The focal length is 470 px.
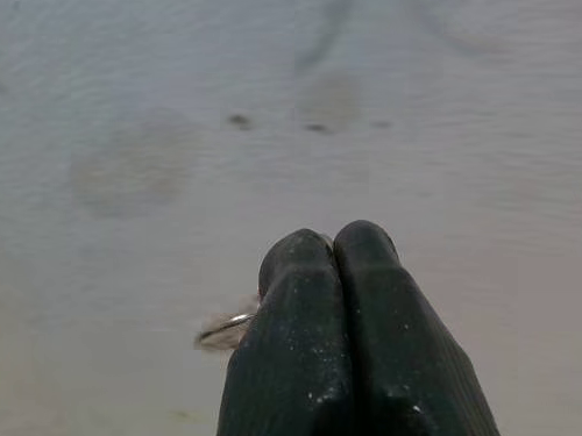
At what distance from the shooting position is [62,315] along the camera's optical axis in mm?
253

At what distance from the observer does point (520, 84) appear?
162 mm

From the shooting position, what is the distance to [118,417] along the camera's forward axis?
0.953 feet

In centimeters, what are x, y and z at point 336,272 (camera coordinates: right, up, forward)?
(0.8, -0.9, 8.0)

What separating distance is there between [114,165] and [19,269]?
88 mm

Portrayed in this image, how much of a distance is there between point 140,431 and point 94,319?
0.304 feet

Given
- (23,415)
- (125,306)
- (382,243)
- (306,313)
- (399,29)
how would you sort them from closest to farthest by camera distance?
(306,313) < (382,243) < (399,29) < (125,306) < (23,415)

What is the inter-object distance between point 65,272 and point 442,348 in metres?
0.221

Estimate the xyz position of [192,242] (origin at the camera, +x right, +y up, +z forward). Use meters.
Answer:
(-0.045, -0.012, 0.218)

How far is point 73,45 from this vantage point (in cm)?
18.0

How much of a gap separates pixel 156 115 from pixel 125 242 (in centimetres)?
6.7

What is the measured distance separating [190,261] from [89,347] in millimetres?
92

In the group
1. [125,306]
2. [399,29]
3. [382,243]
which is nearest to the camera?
[382,243]

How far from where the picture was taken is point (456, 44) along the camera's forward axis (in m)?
0.160

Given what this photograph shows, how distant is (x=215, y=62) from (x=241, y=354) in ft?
0.447

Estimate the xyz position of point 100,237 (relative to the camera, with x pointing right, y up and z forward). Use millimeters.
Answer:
(-90, -10, 225)

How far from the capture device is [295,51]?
0.556 ft

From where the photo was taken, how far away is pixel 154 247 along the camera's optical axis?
0.223 metres

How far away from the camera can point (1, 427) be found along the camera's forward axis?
31.7 centimetres

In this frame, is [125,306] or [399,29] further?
[125,306]

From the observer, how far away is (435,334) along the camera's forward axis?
0.213 ft

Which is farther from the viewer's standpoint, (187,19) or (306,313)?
(187,19)

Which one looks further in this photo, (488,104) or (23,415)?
(23,415)
